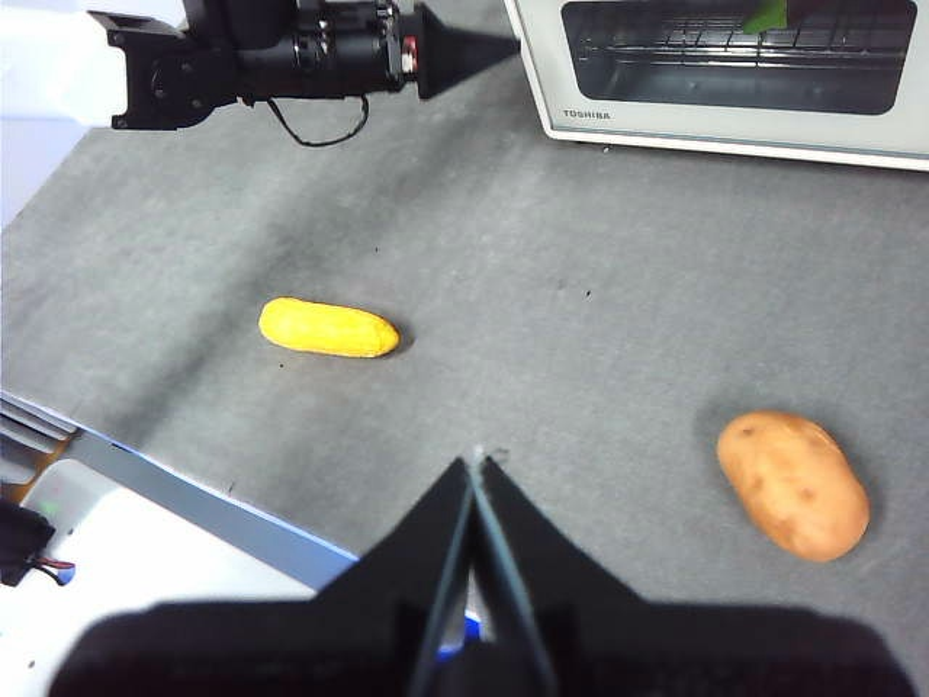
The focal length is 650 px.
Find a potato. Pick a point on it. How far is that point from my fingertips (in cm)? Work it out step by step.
Where the fingertips would meet: pixel (475, 472), depth ≈ 13.4 cm
Potato: pixel (793, 482), depth ≈ 35.6 cm
Ahead = object depth - fingertip depth = 35.6 - 13.4 = 22.2 cm
Right of the fingertips ≈ 17.2 cm
Down from the fingertips ≈ 4.8 cm
Distance = √(ahead² + right² + down²) = √(22.2² + 17.2² + 4.8²) = 28.5 cm
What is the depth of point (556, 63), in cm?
51.4
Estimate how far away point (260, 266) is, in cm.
66.3
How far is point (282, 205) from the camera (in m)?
0.70
